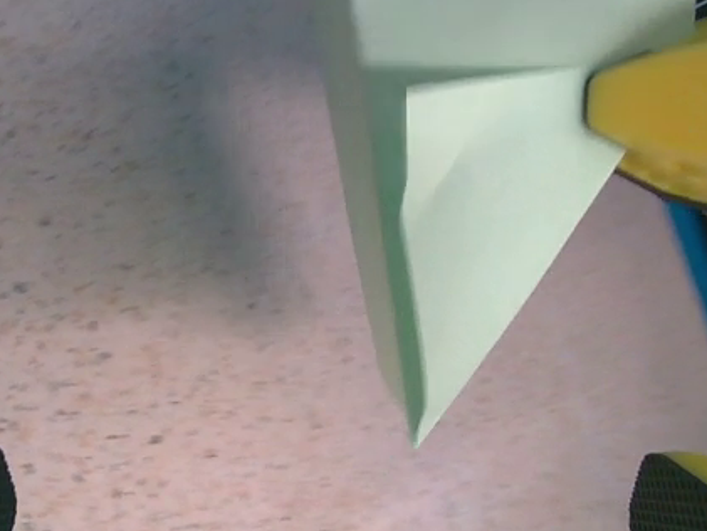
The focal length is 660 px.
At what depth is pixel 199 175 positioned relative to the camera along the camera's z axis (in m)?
0.28

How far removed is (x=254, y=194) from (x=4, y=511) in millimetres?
224

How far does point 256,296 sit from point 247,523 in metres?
0.09

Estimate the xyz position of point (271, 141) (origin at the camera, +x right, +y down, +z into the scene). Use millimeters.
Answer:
(-40, -61, 317)

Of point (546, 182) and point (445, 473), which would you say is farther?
point (445, 473)

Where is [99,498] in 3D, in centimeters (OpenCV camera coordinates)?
(-8.8, 8.1, 22.4)

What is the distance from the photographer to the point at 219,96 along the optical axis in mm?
303

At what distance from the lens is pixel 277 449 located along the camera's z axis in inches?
10.95

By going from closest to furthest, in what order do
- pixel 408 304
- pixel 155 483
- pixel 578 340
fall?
pixel 408 304, pixel 155 483, pixel 578 340

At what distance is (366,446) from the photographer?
312mm

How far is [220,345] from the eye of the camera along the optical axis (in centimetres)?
27.1

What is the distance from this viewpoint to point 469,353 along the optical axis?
0.17 metres

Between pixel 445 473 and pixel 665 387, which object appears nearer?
pixel 445 473

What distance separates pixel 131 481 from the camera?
9.17 inches

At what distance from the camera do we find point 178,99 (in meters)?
0.29

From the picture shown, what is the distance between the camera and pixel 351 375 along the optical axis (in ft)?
1.04

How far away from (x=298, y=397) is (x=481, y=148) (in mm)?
165

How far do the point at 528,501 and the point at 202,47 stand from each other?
0.992 ft

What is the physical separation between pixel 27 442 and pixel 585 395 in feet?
1.17

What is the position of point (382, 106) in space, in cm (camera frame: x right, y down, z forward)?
(0.7, -4.0, 16.4)

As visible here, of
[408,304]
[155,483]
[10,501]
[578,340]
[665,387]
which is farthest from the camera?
[665,387]

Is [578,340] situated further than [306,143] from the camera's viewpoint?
Yes

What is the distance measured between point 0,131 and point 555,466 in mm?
351
